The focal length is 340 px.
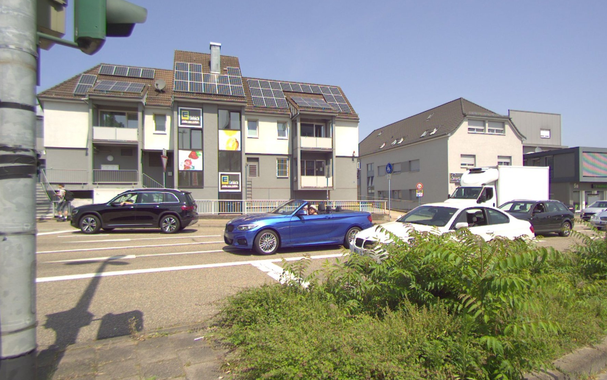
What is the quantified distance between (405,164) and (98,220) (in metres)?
34.2

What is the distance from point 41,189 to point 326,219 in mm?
20915

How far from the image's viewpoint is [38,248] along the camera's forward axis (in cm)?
838

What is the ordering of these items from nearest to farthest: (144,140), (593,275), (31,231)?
(593,275) → (31,231) → (144,140)

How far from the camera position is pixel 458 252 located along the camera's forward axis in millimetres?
3831

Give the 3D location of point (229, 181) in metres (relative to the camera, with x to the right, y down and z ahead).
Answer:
(-5.47, -0.61, 24.85)

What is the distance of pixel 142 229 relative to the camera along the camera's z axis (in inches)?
515

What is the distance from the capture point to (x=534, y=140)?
4820cm

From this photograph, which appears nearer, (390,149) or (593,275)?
(593,275)

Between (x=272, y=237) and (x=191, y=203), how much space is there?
5.69 m

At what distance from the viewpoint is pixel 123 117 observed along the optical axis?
81.6 feet

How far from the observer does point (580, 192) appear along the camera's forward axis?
40.0 meters

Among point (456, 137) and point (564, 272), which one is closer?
point (564, 272)

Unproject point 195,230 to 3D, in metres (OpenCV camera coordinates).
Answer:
(-4.19, 1.49, 13.01)

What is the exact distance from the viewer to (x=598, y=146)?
3935 centimetres

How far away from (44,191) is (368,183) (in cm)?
3750

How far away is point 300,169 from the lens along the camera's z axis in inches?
1325

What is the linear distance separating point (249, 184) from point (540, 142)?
4401 centimetres

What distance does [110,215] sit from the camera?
12.4 meters

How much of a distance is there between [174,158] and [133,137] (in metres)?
3.34

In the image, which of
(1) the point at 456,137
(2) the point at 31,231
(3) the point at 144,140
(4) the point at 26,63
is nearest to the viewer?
(4) the point at 26,63

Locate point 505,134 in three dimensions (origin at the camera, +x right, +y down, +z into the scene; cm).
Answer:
(2154, -571, 3655)

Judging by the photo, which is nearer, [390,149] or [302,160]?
[302,160]
